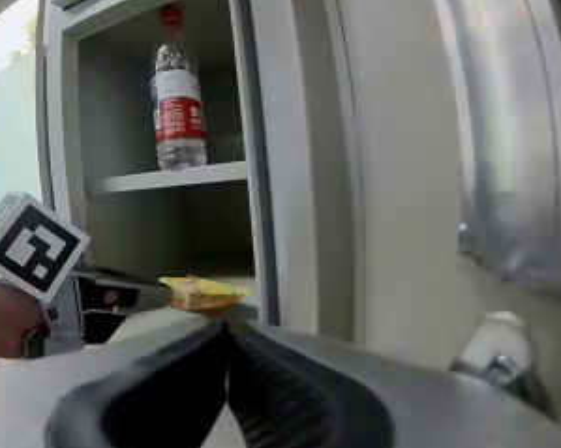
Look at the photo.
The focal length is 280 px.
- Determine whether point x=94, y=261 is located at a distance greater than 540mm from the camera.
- No
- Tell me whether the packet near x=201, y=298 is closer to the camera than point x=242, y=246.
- Yes
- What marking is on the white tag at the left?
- It has a black and white square pattern, like a fiducial marker.
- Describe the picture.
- A gripper's dark fingers point toward an open grey cabinet holding a clear bottle with a red cap and, lower down, a yellow packet, with a marker-tagged device at the left.
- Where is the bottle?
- On the cabinet's upper shelf
